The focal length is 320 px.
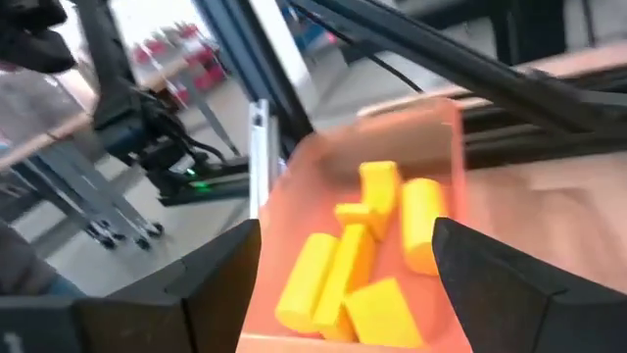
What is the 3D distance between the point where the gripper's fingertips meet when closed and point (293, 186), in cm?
13.8

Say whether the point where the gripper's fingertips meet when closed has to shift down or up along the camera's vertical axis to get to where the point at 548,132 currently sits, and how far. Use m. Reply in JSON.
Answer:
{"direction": "up", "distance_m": 0.052}

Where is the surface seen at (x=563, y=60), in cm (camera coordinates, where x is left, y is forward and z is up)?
(-25.2, 32.2, 12.0)

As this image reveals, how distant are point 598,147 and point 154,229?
206.7cm

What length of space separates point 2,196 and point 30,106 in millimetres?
820

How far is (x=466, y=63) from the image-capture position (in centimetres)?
22.6

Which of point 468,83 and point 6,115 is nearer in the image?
point 468,83

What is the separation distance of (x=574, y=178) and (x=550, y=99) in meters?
0.057

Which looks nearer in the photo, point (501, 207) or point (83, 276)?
point (501, 207)

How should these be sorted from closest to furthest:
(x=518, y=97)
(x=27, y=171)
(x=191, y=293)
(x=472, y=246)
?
1. (x=191, y=293)
2. (x=472, y=246)
3. (x=518, y=97)
4. (x=27, y=171)

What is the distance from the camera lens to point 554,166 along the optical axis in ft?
0.728

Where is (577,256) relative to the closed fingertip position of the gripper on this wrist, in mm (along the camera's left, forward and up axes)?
(-127, 58, -23)

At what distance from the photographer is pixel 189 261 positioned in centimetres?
7.4

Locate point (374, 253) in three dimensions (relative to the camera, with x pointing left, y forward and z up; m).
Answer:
(-0.042, 0.228, -0.053)

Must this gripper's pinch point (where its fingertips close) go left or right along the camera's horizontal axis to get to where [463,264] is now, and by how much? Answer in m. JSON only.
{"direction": "right", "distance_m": 0.030}

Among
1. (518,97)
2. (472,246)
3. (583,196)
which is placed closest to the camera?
(472,246)

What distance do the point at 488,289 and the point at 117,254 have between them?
2.269m

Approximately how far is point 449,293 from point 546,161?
0.623 feet

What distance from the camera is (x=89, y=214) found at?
74.87 inches

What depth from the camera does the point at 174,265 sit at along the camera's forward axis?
0.236 feet

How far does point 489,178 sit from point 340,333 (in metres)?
0.160

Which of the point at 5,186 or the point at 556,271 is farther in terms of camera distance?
the point at 5,186

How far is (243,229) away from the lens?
0.312 feet

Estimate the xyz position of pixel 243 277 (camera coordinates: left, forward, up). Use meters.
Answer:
(0.020, 0.088, -0.028)

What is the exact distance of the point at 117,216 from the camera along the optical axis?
1.807 meters

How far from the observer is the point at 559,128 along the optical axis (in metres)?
0.226

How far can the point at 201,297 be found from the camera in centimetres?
6.5
